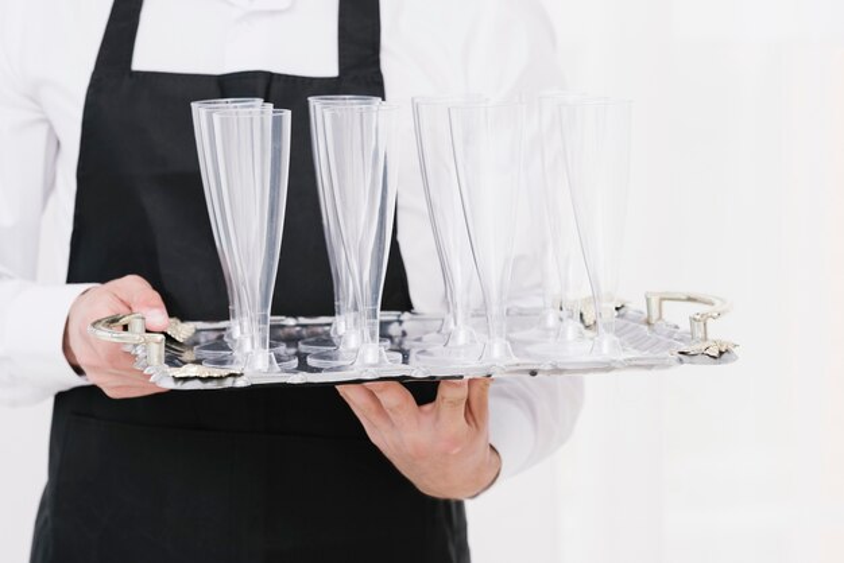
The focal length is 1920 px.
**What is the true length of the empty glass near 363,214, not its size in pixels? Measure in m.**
0.21 m.

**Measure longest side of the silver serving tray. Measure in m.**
0.49 m.

